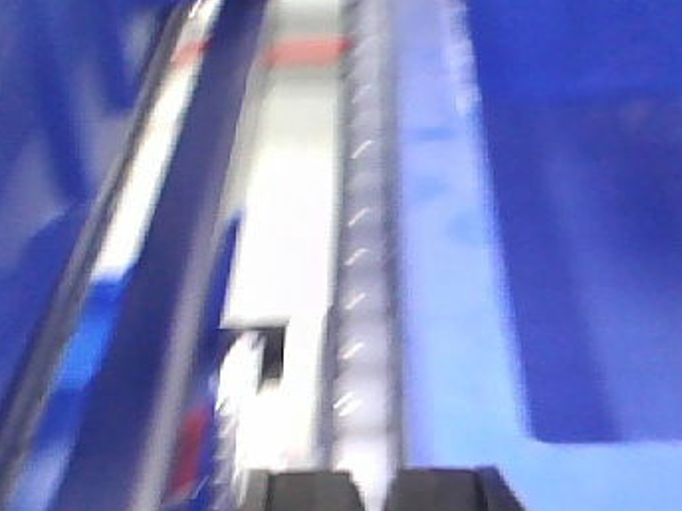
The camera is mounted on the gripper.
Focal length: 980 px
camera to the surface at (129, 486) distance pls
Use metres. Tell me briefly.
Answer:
Measured from the camera, the surface at (129, 486) is 0.349 metres away.
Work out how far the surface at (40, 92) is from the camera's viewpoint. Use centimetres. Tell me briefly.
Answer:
Measured from the camera, the surface at (40, 92) is 44.4 centimetres away.
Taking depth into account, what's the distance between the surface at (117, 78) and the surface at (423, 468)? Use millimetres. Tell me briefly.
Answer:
The distance from the surface at (117, 78) to the surface at (423, 468) is 502 millimetres.
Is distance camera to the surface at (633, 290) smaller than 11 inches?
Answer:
no
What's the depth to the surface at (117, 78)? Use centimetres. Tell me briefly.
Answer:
The surface at (117, 78) appears at a camera distance of 58.1 centimetres.
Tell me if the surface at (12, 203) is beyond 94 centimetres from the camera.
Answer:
no
